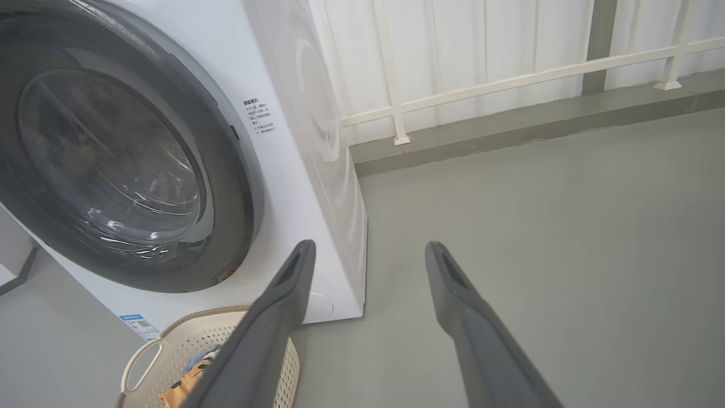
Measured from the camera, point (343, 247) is 22.1 inches away.
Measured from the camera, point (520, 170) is 39.6 inches away.
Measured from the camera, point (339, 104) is 51.0 inches away.
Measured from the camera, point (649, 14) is 38.4 inches away.
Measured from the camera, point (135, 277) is 20.9 inches away.
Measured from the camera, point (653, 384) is 16.1 inches away.
